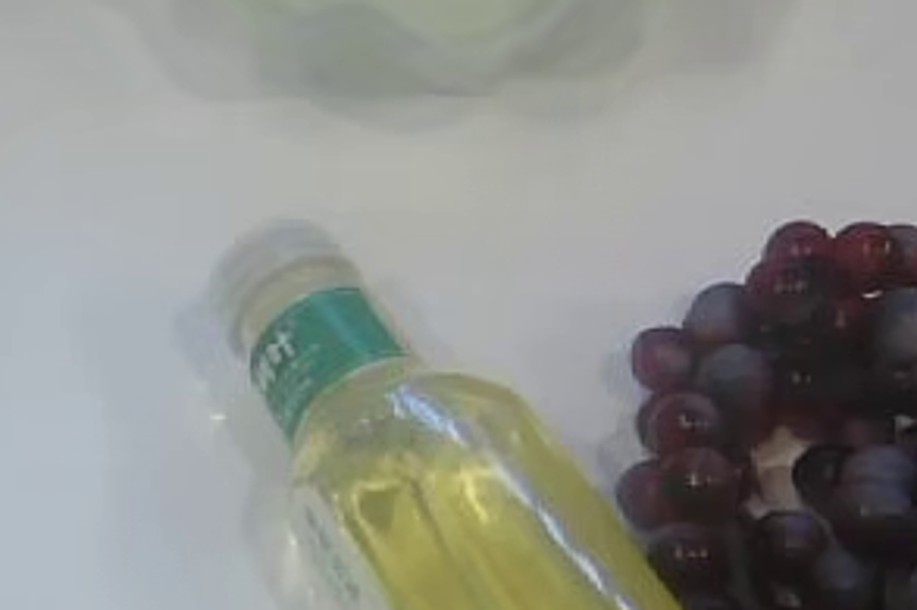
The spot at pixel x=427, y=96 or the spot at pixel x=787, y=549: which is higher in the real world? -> the spot at pixel x=787, y=549
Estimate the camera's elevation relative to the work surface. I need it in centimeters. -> 35.0 centimetres
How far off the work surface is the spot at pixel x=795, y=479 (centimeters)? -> 1.6 centimetres
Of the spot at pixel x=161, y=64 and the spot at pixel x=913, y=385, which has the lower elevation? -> the spot at pixel x=161, y=64
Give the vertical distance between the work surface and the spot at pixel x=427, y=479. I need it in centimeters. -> 6.0 centimetres
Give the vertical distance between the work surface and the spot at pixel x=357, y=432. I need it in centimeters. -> 5.6 centimetres
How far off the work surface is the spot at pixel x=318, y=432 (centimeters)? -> 4.9 centimetres
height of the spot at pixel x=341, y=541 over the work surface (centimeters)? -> 4.7 centimetres
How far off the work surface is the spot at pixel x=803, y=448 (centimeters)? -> 1.5 centimetres
